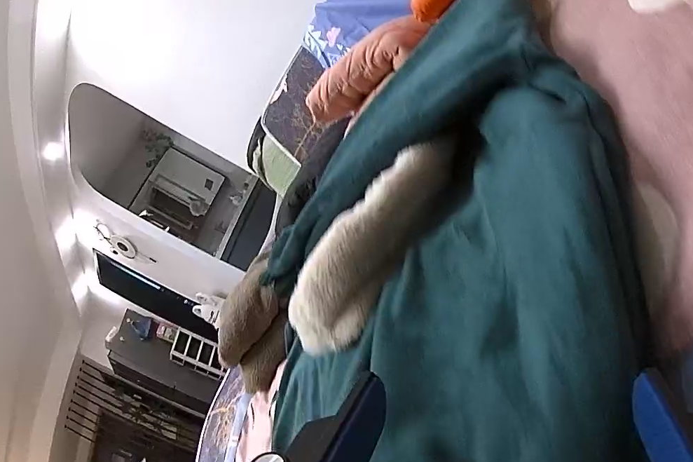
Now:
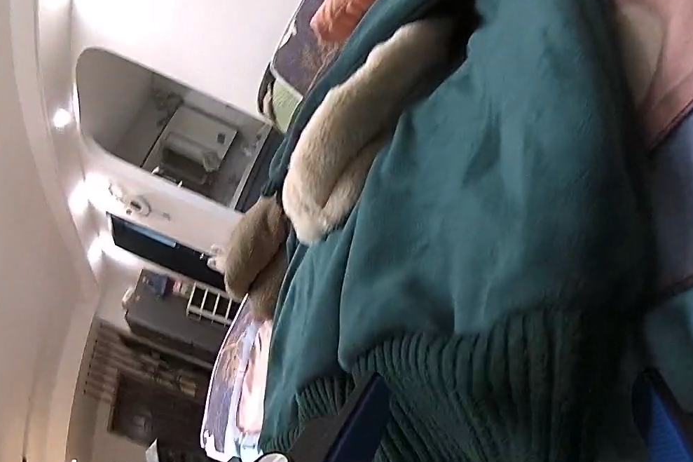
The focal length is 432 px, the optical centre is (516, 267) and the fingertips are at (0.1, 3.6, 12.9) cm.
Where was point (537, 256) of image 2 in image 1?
out of view
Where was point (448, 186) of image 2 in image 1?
[464, 348]
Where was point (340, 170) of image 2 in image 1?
[348, 298]
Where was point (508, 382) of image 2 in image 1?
out of view
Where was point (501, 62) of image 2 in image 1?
[515, 232]
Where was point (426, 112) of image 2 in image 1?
[435, 252]
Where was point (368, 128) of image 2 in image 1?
[375, 261]
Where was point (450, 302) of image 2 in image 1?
out of view
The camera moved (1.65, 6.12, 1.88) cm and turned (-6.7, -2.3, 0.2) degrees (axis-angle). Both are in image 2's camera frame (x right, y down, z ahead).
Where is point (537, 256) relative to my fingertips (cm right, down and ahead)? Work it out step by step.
Same point in image 1: out of view, so can't triangulate
Estimated depth: about 14.2 cm
Right of the camera = (x - centre x) * depth / focal length = (537 - 516) * 14.2 / 432 = 0.7 cm
Down from the camera = (y - centre y) * depth / focal length = (256 - 267) * 14.2 / 432 = -0.4 cm
Offset = (right, down, depth) - fingertips = (0.7, -0.4, 14.2) - (0.1, 3.6, 12.9) = (0.6, -4.0, 1.3) cm
Would the fingertips close on that exact spot? no
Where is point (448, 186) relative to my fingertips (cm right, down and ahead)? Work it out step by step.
Same point in image 1: (464, 348)
Lens distortion: small
Without the rotation = (464, 348) rotated by (6.7, 2.3, -0.2) degrees = (482, 297)
Shift in y = 297 - 186 = 111 px
Pixels from centre = 297 - 267 = 30 px
Depth = (focal length * move down - pixels from centre * move ahead) / shift = (432 * 6.12 - 30 * 1.88) / 111 = (2643.84 - 56.4) / 111 = 2587.44 / 111 = 23.3 cm
Right of the camera = (x - centre x) * depth / focal length = (448 - 516) * 23.3 / 432 = -3.7 cm
Down from the camera = (y - centre y) * depth / focal length = (186 - 267) * 23.3 / 432 = -4.4 cm
Offset = (right, down, depth) - fingertips = (-3.7, -4.4, 23.3) - (0.1, 3.6, 12.9) = (-3.8, -8.0, 10.4) cm
Would the fingertips close on that exact spot? no
